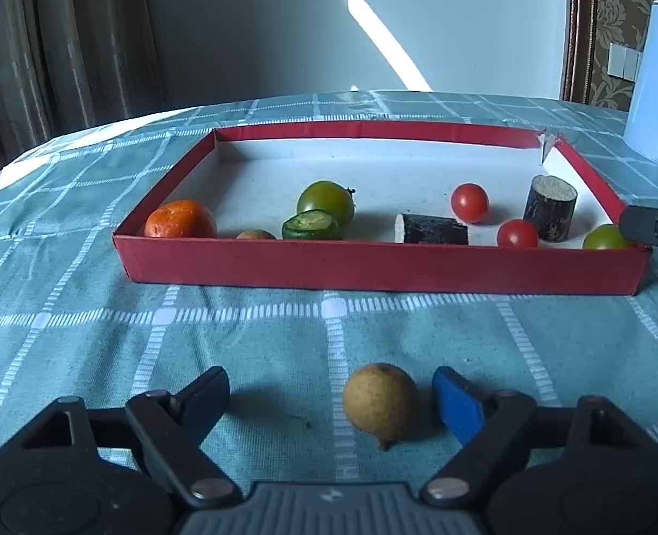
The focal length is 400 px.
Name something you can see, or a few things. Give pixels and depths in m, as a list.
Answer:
- tangerine (180, 220): 0.214 m
- red tray (381, 274): 0.199 m
- round brown fruit (381, 404): 0.131 m

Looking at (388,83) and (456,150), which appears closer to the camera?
(456,150)

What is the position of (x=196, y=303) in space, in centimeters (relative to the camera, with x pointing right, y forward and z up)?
(-7.1, 20.8, -1.9)

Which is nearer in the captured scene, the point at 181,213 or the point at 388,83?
the point at 181,213

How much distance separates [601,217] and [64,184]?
50.5 centimetres

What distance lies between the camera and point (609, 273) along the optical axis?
183 mm

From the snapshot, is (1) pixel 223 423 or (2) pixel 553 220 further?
(2) pixel 553 220

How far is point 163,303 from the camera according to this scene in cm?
20.8

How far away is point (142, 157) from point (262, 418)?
13.92 inches

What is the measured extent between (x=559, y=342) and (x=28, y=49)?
1042mm

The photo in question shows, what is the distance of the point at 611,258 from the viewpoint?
0.577ft

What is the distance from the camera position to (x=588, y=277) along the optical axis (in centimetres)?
18.6

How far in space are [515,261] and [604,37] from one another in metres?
0.98

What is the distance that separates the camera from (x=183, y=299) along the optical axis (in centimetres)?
21.1

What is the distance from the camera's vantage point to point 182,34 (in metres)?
1.03

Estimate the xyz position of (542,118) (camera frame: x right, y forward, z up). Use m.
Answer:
(0.302, 0.483, 0.211)

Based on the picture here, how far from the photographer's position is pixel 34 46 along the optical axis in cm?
64.5

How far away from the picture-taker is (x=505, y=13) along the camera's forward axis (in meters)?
0.82
